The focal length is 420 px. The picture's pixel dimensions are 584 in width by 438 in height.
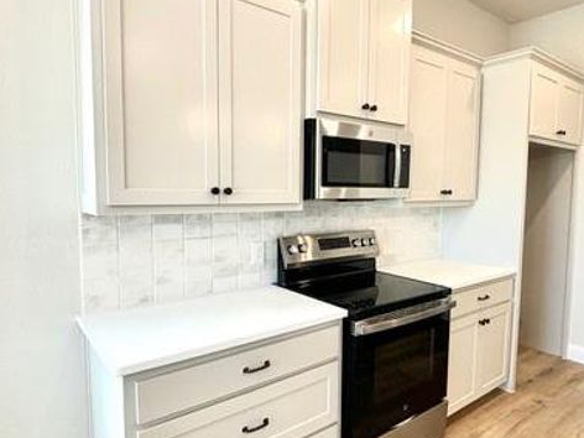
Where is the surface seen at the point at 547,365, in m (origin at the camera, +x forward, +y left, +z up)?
(3.48, -2.19, -1.25)

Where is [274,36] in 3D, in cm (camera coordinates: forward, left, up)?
(195, 8, 84)

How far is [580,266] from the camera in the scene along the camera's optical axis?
350 cm

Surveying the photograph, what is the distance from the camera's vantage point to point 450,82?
9.41 feet

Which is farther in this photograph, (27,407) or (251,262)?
(251,262)

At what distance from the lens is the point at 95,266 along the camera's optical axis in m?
1.88

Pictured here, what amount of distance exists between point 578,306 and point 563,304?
4.6 inches

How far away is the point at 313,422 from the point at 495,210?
209 centimetres

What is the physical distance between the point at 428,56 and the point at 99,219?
7.17ft

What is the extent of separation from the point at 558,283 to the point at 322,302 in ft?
9.08

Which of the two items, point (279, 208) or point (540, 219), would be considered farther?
point (540, 219)

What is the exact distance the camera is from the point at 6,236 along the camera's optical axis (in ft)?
5.63

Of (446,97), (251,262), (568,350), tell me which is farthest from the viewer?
(568,350)

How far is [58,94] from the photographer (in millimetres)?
1782

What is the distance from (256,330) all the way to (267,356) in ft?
0.44

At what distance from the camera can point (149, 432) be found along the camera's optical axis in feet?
4.70

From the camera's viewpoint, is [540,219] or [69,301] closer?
[69,301]

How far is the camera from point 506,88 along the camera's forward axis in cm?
298

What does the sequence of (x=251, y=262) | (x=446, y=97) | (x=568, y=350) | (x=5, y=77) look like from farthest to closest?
(x=568, y=350) → (x=446, y=97) → (x=251, y=262) → (x=5, y=77)

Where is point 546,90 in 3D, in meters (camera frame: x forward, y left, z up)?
(3.02, -1.88, 0.94)

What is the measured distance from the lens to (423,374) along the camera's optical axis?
2249mm

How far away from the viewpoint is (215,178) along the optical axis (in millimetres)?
1832

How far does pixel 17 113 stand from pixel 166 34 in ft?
2.15
